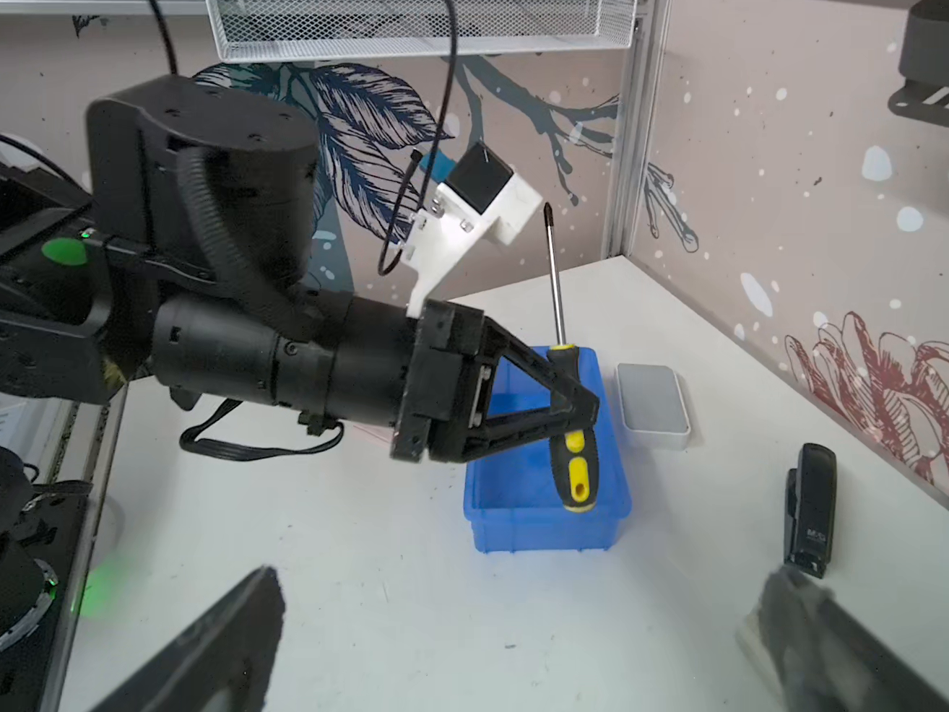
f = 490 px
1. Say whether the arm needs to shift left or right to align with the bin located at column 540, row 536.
Right.
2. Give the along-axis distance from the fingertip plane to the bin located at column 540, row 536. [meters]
0.222 meters.
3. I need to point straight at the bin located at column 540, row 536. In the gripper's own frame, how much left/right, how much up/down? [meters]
0.013 meters right; 0.244 meters down.
